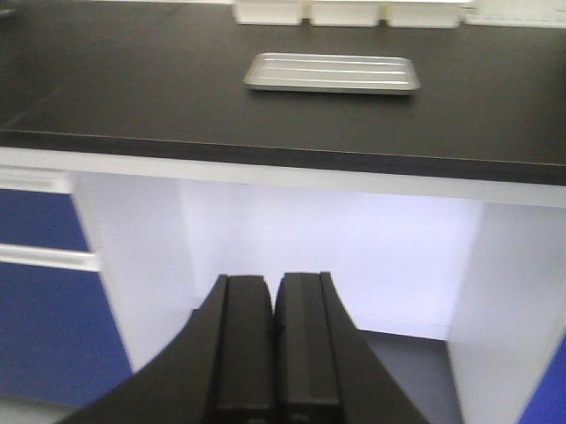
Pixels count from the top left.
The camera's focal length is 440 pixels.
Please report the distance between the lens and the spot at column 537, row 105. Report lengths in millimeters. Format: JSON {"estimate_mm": 564}
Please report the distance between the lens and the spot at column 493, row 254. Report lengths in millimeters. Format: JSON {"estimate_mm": 791}
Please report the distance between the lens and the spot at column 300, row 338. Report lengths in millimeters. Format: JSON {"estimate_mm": 90}
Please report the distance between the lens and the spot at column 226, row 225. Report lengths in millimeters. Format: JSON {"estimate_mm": 1052}
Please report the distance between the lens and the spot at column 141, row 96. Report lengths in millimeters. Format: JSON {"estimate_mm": 609}
